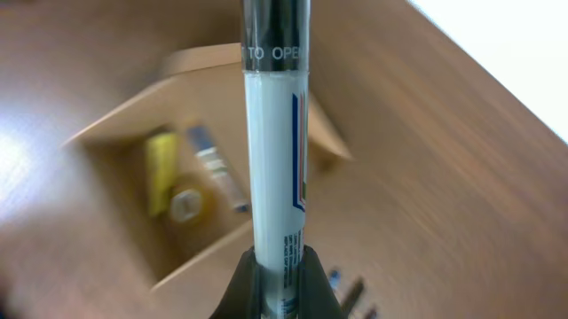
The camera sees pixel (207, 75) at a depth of 37 centimetres.
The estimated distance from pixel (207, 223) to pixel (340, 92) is 27 centimetres.
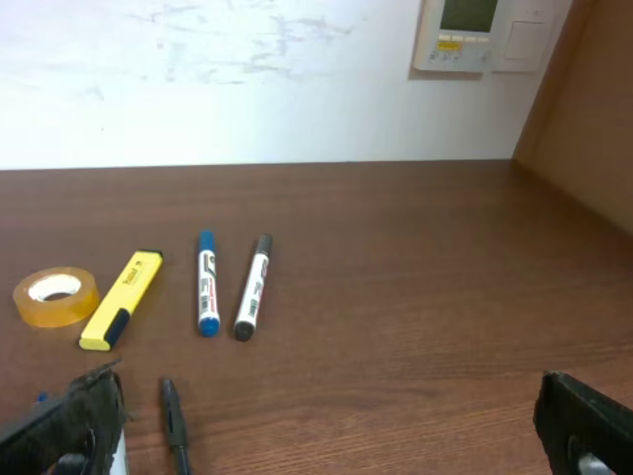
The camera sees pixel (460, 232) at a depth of 51 centimetres.
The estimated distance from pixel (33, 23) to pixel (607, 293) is 68 centimetres.
